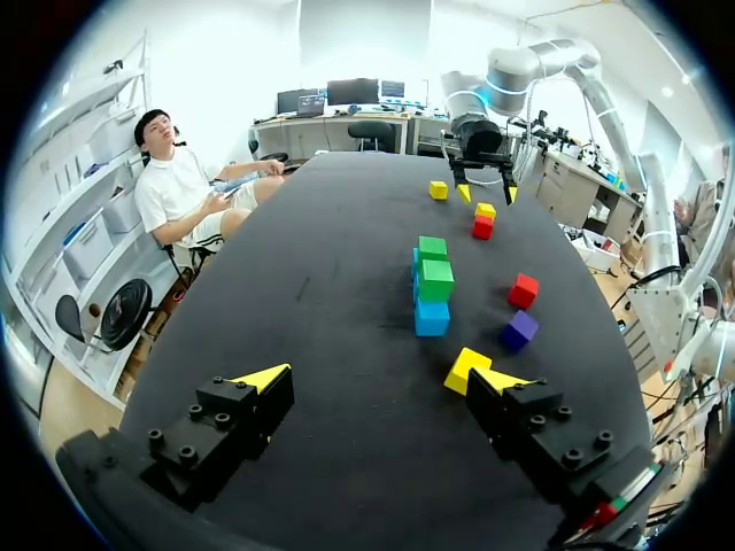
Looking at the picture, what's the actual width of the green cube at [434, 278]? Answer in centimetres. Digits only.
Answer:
3
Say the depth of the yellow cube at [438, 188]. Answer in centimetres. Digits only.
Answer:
47
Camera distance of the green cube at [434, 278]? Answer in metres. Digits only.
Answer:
0.23
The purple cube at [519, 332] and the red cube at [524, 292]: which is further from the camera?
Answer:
red cube
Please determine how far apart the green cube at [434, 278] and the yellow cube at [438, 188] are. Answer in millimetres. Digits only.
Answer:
317
